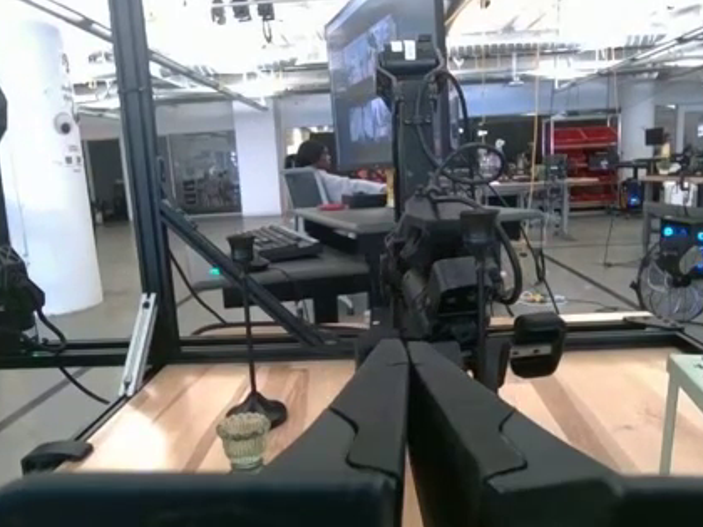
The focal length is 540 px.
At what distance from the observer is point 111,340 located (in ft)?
2.733

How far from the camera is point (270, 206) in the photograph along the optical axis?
16.245 ft

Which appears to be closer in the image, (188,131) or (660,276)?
(660,276)

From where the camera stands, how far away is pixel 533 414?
0.585 metres

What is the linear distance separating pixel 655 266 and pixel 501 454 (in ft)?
13.878

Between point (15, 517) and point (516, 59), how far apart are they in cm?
562.2

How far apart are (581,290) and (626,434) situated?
3.710 meters

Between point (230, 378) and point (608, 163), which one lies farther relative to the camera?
point (608, 163)

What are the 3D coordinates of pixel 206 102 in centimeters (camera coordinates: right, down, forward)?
(-126.9, -140.9, 482.6)

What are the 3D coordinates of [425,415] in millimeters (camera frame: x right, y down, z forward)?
(11, 23, 81)

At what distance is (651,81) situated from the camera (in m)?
5.069

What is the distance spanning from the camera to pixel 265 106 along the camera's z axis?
4.852 metres

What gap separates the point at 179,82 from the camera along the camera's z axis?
15.658 feet

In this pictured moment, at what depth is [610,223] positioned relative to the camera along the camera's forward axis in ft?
17.141

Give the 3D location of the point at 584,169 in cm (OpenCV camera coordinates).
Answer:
(223.5, -89.6, 522.3)

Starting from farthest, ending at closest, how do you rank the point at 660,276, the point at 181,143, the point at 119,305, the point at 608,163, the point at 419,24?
the point at 608,163 > the point at 181,143 > the point at 119,305 > the point at 660,276 > the point at 419,24

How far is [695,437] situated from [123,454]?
0.558 meters

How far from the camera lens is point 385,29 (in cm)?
120.6

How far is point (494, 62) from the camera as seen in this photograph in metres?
5.096

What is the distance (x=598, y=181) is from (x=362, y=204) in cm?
430.4

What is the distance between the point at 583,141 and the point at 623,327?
4895mm

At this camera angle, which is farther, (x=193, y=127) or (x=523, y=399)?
(x=193, y=127)

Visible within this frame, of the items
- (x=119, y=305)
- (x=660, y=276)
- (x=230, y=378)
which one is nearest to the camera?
(x=230, y=378)
